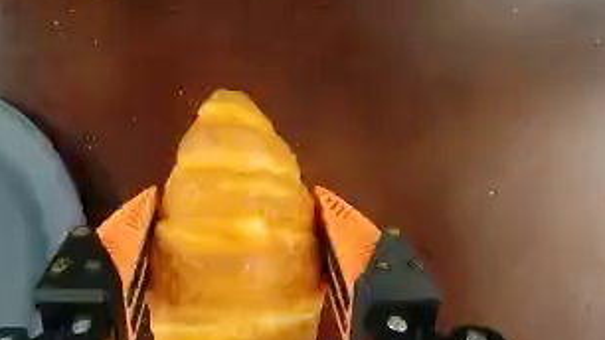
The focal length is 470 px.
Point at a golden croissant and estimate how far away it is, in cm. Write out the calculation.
Position in the image: (238, 287)
Edge pixels: (149, 293), (321, 293)
Span in pixels = 321 - 149 = 172 px
Real span ≈ 5.9 cm
Depth = focal length × real span / span in pixels = 470 × 5.9 / 172 = 16.1 cm
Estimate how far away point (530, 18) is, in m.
0.282
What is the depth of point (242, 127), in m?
0.182
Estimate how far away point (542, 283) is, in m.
0.251
